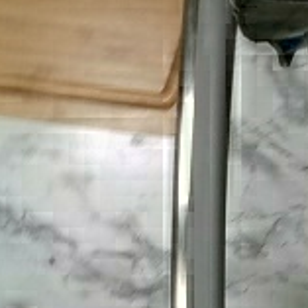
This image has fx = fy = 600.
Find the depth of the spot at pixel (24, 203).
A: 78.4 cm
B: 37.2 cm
B

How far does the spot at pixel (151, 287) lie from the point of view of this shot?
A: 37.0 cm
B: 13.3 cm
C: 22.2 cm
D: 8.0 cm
A

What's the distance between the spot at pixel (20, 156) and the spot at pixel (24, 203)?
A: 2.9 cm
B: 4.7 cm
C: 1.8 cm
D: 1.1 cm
A

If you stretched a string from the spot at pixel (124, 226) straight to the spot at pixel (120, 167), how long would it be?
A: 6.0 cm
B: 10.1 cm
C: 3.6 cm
C

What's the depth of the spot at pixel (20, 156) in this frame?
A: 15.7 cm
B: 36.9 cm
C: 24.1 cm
B

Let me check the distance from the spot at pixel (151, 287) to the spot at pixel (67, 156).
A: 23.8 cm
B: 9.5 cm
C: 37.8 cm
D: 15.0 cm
B

